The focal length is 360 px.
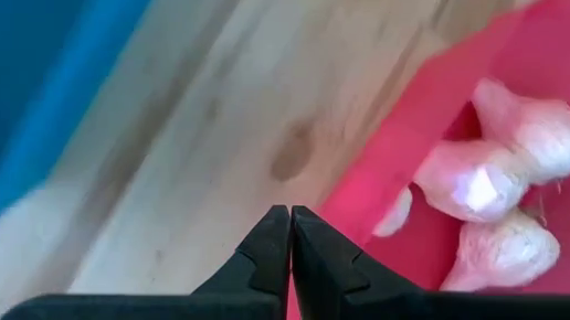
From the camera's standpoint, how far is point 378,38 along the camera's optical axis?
0.637ft

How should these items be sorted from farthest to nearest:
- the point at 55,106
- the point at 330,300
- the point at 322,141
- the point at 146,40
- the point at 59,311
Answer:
the point at 322,141
the point at 146,40
the point at 55,106
the point at 330,300
the point at 59,311

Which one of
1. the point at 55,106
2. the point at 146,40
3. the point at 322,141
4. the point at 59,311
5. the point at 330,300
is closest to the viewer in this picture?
the point at 59,311

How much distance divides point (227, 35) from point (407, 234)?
145 mm

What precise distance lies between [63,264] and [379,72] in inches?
7.49

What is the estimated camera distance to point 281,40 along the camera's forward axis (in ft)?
0.60

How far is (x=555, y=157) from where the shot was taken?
175 millimetres

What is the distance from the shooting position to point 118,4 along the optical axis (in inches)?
5.43

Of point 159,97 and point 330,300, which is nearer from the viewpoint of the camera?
point 330,300

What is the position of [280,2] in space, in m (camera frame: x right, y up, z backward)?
(-0.003, 0.080, -0.181)

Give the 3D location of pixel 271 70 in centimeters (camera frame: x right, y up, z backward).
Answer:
(-0.7, 4.6, -18.3)

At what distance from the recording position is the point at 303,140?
190 millimetres

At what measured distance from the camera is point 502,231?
0.615 ft

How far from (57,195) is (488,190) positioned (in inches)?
8.09

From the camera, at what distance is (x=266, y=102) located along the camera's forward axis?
0.18 m

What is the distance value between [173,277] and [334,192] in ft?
0.31

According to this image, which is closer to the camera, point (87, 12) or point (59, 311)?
point (59, 311)

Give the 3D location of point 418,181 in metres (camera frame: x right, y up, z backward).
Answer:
(0.068, -0.011, -0.189)

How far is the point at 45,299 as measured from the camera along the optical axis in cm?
3.3

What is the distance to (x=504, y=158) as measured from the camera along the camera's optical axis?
176 mm

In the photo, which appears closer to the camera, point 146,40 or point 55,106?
point 55,106

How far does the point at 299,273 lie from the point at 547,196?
0.19 meters
